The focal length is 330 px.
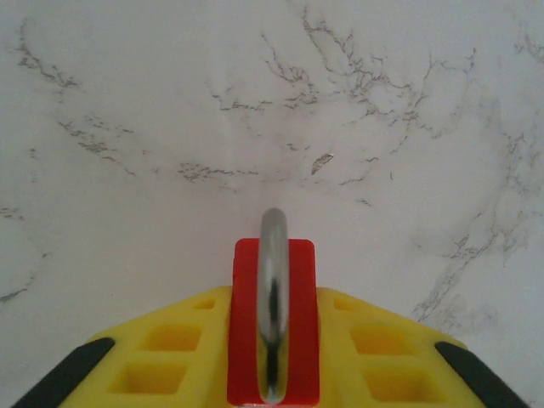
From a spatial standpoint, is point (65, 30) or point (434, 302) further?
point (434, 302)

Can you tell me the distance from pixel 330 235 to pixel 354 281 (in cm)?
2.8

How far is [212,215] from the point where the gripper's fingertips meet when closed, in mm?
40

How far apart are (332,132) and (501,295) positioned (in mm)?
206

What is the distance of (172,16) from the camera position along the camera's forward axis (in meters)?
0.11

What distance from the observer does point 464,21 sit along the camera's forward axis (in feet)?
0.69

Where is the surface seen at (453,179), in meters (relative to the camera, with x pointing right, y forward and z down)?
(0.114, 0.207, -0.014)

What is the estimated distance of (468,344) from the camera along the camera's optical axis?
0.730 feet

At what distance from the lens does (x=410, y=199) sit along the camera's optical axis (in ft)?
0.60

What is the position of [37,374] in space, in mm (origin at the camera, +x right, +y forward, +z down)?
(-64, 91, 47)

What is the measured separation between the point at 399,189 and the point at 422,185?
0.072 ft

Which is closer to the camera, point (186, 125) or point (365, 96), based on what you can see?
point (186, 125)

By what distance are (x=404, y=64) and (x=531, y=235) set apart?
0.21 meters

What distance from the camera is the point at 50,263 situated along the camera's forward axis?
0.301 ft

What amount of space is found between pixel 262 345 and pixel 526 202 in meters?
0.30

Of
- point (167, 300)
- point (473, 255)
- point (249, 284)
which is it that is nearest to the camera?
point (249, 284)

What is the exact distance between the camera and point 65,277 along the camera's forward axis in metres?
0.09

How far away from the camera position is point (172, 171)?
0.361 feet

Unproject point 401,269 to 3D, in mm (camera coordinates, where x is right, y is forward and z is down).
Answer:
(71, 180, 36)

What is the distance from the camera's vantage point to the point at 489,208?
9.24 inches

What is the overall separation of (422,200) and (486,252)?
8.9cm

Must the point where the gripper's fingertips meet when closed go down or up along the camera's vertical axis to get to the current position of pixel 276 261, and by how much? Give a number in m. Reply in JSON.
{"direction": "up", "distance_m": 0.017}

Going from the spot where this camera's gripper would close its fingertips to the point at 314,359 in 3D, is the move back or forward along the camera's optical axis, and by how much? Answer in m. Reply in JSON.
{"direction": "back", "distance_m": 0.018}

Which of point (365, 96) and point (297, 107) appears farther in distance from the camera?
point (365, 96)

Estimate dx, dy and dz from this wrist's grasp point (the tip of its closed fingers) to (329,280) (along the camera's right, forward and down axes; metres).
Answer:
(0.025, 0.055, 0.005)

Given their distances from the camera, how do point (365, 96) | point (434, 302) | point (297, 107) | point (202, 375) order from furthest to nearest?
point (434, 302), point (365, 96), point (297, 107), point (202, 375)

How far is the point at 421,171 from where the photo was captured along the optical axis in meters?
0.19
